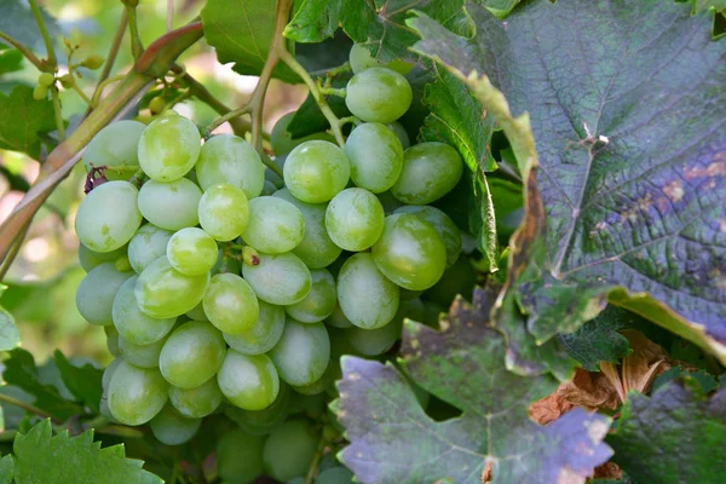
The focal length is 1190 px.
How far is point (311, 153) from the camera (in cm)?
34.5
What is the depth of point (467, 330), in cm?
30.8
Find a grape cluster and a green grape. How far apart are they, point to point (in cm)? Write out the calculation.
Grape cluster: pixel (260, 269), depth ≈ 34.8 cm
Green grape: pixel (313, 234), depth ≈ 35.5 cm
Offset across the image ≈ 1.9 cm
Depth offset = 35.5 − 34.8 = 0.7 cm
Straight-line distance = √(offset across the image² + depth offset²) = √(1.9² + 0.7²) = 2.0 cm
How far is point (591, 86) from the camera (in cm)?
34.6
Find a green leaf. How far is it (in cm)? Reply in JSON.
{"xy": [80, 380], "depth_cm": 43.5}
